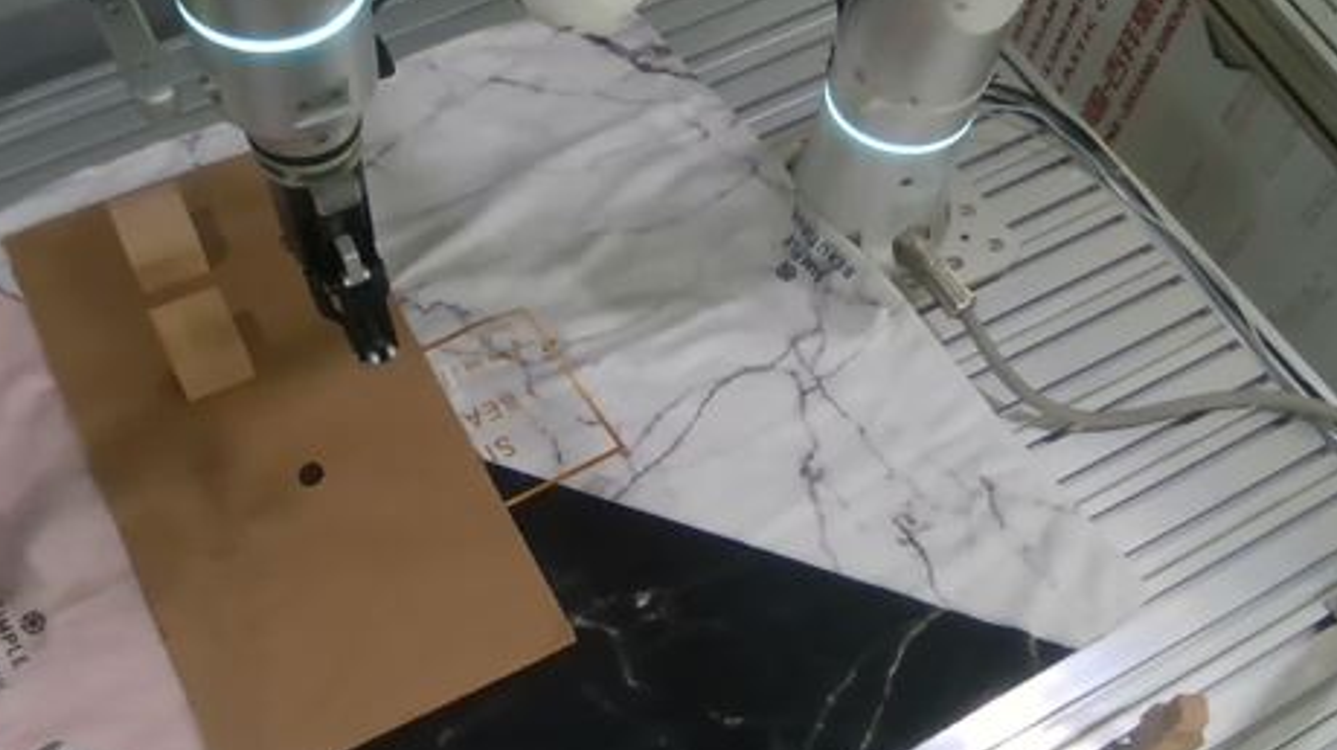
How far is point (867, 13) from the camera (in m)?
1.008
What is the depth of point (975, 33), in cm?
97.3
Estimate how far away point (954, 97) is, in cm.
103.3
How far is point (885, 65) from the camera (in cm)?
101.7
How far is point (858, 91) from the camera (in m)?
1.054
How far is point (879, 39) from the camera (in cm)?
100.6
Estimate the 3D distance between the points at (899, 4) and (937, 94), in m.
0.084
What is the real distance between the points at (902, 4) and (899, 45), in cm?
3.3
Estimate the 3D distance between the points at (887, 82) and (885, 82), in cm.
0.3
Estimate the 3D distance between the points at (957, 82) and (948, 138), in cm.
7.0
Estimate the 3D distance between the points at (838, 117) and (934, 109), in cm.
8.4
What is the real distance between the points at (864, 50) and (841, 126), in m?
0.081
